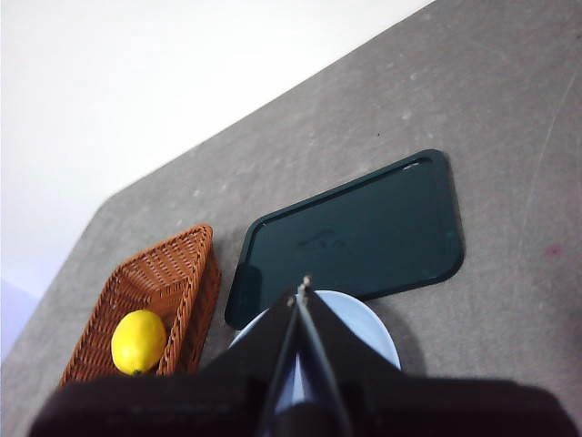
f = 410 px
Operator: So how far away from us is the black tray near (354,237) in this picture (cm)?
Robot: 42.7 cm
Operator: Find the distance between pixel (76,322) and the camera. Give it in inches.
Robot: 28.3 in
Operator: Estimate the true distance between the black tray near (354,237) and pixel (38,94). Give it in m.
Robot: 0.807 m
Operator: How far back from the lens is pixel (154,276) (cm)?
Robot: 58.3 cm
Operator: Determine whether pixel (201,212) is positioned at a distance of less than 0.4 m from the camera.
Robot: Nope
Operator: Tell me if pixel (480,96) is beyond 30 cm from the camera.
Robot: Yep
